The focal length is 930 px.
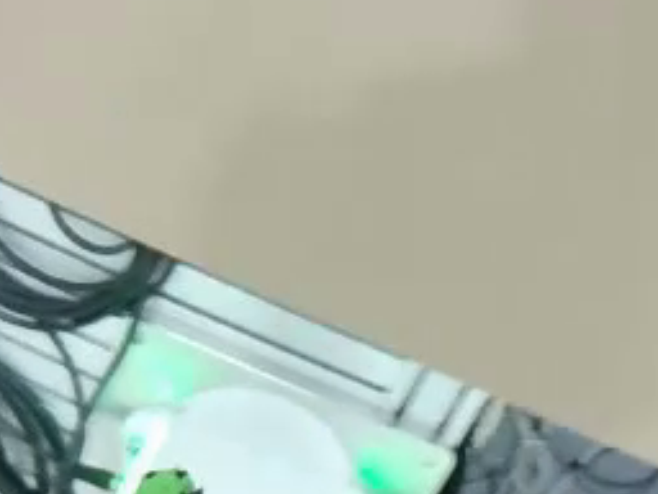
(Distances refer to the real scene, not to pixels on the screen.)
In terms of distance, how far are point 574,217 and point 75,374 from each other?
0.408 meters

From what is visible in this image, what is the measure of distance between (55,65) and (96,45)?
0.075ft

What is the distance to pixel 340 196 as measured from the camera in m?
0.398

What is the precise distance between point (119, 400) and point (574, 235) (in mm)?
382

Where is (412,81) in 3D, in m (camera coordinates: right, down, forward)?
(0.033, -0.066, 0.370)

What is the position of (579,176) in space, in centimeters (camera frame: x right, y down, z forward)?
(10.2, -2.9, 37.3)

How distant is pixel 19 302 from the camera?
623 millimetres

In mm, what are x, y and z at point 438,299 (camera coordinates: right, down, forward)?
(48, 23, 411)

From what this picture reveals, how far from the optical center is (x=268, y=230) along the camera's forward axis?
1.349 feet

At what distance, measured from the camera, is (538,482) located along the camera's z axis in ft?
5.153

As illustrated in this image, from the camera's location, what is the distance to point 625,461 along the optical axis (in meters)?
1.508

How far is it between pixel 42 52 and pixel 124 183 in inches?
2.75

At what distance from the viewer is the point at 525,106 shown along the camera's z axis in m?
0.365

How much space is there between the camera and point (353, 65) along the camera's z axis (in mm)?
372

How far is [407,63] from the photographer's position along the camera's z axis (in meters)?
0.367

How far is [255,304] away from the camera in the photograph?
0.595 meters

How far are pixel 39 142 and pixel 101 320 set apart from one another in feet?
0.735

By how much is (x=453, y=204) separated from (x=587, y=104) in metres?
0.071
